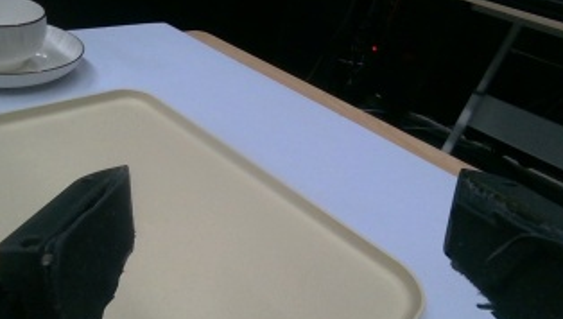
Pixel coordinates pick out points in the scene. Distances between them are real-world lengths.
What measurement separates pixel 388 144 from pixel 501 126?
148.0cm

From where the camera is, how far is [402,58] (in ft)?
6.35

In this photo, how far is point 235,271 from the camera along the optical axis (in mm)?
276

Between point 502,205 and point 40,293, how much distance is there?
0.08m

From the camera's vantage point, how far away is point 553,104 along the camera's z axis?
1695 millimetres

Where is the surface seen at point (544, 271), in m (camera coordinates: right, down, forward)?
(0.045, 0.019, 0.069)

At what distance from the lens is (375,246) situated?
1.046ft

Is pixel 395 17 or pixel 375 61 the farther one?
pixel 375 61

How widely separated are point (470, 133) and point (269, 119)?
170.7 centimetres

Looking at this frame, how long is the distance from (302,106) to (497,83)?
1.50 meters

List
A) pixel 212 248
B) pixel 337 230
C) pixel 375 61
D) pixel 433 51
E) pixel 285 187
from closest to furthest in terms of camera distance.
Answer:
pixel 212 248, pixel 337 230, pixel 285 187, pixel 433 51, pixel 375 61

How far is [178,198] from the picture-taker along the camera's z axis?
0.32 m

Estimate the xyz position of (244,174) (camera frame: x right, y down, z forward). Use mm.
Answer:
(-36, 15, 374)

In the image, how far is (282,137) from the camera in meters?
0.46

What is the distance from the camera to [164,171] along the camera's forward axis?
348mm

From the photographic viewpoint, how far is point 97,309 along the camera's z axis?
0.241 feet

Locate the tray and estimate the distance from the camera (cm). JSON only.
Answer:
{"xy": [230, 224], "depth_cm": 31.3}

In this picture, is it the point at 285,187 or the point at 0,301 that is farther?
the point at 285,187
